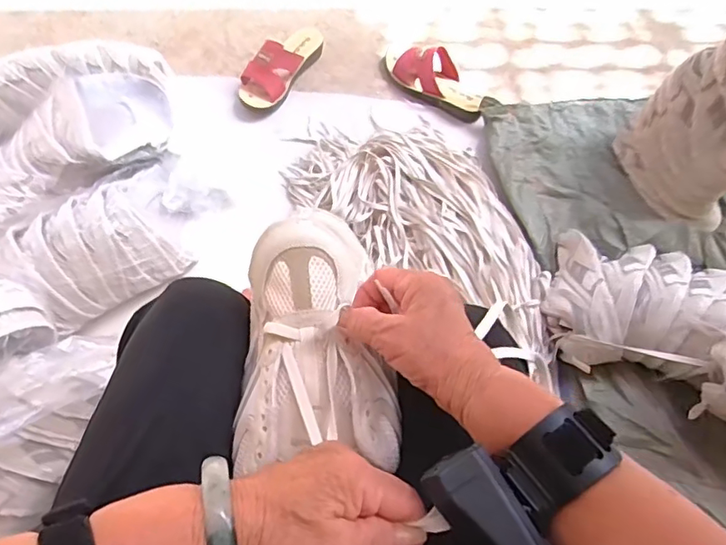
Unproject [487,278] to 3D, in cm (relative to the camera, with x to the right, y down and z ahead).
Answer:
(18.7, 1.0, 84.4)

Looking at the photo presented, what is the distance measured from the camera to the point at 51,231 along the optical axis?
28.49 inches

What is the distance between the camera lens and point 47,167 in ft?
2.503

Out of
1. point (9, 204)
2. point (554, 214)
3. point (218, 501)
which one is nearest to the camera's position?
point (218, 501)

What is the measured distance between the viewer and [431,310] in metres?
0.336

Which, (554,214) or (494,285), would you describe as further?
(554,214)

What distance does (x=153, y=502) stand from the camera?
0.807 ft

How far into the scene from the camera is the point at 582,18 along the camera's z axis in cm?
126.8

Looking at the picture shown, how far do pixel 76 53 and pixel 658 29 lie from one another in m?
1.230

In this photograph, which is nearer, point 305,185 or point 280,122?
point 305,185

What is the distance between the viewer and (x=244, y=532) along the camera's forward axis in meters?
0.245

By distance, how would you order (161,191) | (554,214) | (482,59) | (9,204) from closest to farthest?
(9,204)
(161,191)
(554,214)
(482,59)

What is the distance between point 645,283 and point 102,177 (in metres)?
0.811

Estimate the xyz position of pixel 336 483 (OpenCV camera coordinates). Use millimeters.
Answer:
(-13, 104, 267)

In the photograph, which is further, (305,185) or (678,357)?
(305,185)

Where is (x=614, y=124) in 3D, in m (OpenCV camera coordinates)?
(0.491, -0.291, 1.114)

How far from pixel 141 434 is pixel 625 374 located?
0.755 metres

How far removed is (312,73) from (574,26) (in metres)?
0.608

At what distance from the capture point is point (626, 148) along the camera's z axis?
1.066m

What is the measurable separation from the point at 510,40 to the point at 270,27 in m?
0.525

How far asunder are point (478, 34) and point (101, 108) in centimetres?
81.7

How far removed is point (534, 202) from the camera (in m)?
0.967

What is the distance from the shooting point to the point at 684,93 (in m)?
0.922
